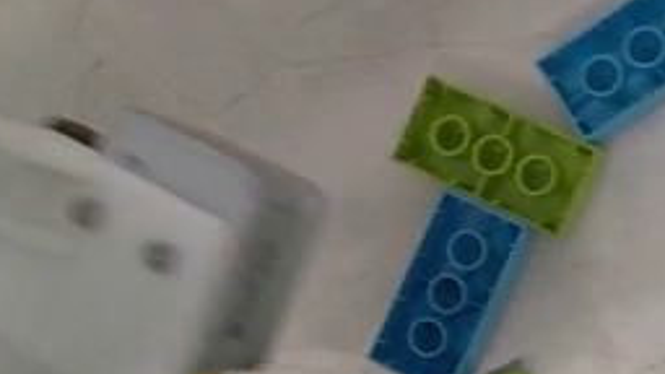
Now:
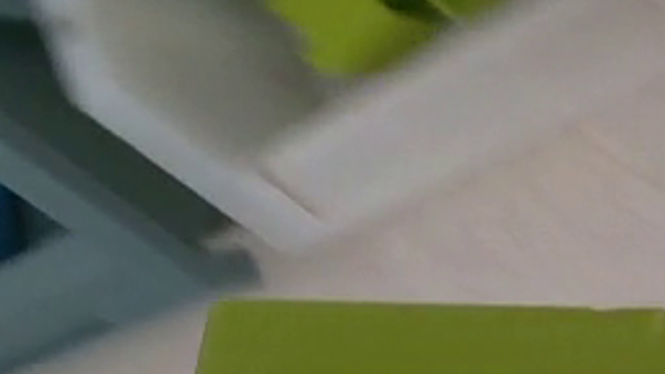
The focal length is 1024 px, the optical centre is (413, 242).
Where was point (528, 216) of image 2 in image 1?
out of view
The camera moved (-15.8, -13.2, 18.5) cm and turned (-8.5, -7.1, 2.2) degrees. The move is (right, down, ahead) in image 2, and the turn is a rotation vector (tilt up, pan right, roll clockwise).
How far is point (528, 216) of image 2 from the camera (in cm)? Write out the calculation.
Same point in image 1: out of view, so can't triangulate
Depth ≈ 25.2 cm
